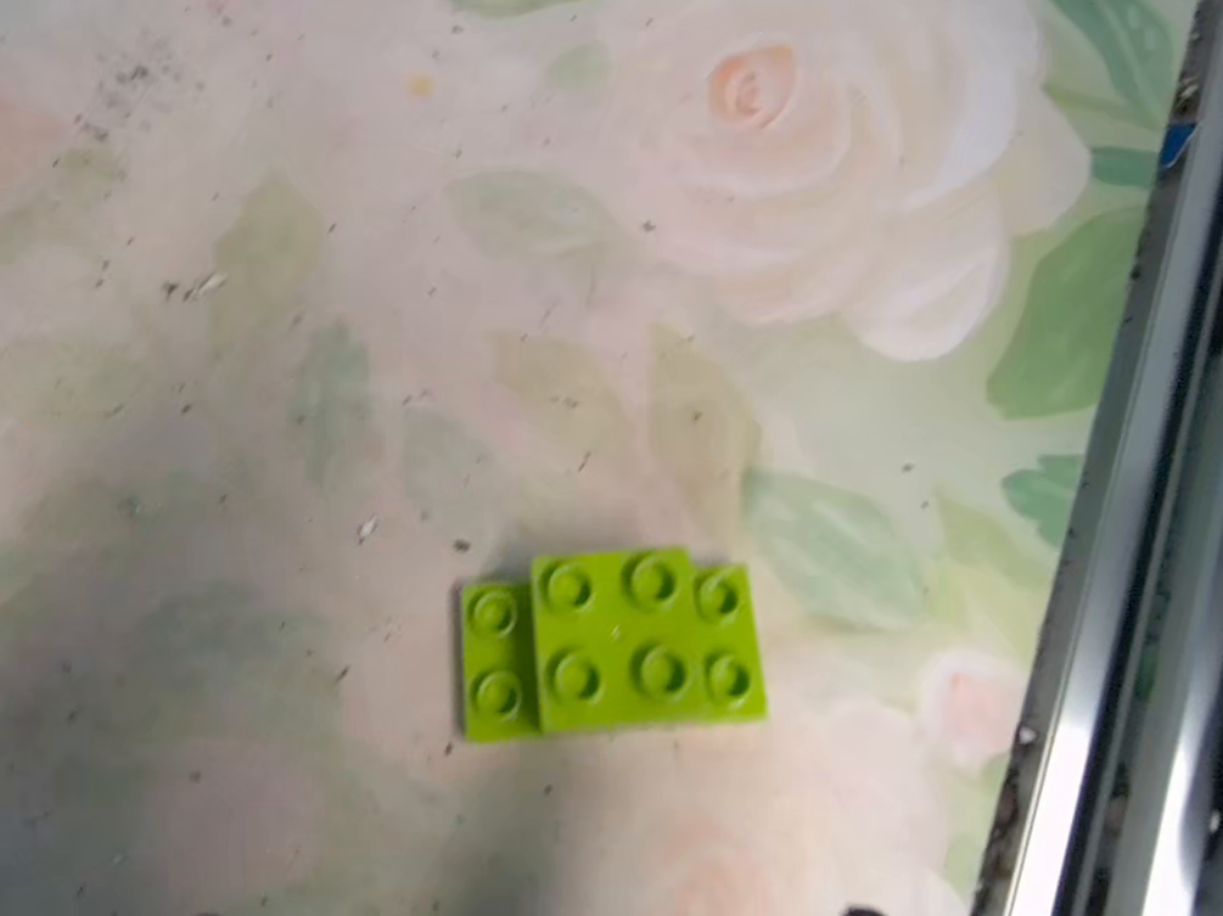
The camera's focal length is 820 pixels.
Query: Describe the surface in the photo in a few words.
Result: Pale floral-patterned surface with dark specks
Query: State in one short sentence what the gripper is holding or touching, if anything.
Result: The gripper doesn't appear to be holding or touching anything in view.
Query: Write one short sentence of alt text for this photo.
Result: Lime green toy bricks sit on a speckled floral surface beside a metal rail.
